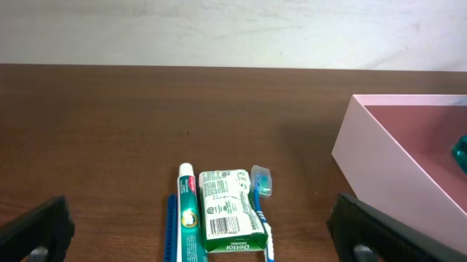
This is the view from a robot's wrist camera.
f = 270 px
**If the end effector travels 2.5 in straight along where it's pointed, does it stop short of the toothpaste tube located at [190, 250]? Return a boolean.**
True

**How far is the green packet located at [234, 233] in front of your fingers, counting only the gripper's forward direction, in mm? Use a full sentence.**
Projected onto the approach axis, the distance from the fingertips to the green packet located at [234, 233] comes to 93 mm.

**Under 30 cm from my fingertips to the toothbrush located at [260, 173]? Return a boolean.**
True

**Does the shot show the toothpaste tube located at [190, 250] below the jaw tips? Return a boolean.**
True.

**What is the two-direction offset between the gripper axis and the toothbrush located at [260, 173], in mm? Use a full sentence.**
The in-plane displacement from the gripper axis to the toothbrush located at [260, 173] amounts to 69 mm to the right and 133 mm down.

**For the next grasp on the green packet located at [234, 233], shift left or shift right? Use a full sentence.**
With the gripper as reference, the green packet located at [234, 233] sits to the right.

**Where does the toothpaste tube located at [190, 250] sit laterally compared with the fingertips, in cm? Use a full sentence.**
Taken left-right from the claw, the toothpaste tube located at [190, 250] is located 1.0 cm to the left.

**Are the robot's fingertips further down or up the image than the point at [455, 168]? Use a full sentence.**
In the image, the robot's fingertips appear further down.

